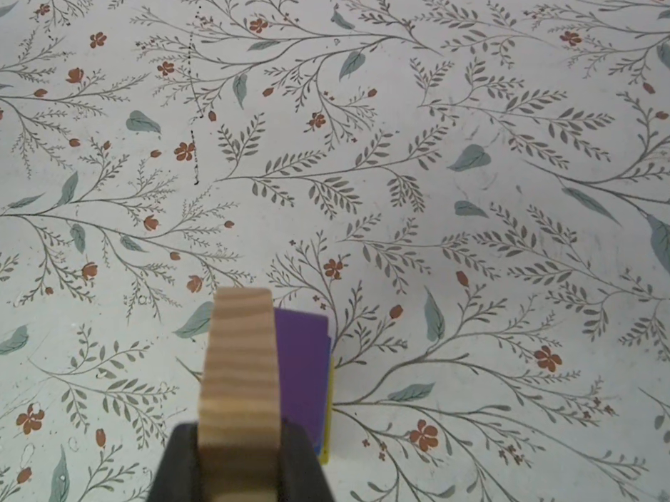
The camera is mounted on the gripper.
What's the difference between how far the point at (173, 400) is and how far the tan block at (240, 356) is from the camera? ~210 millimetres
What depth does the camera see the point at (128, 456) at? ~293 millimetres
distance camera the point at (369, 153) ~373 millimetres
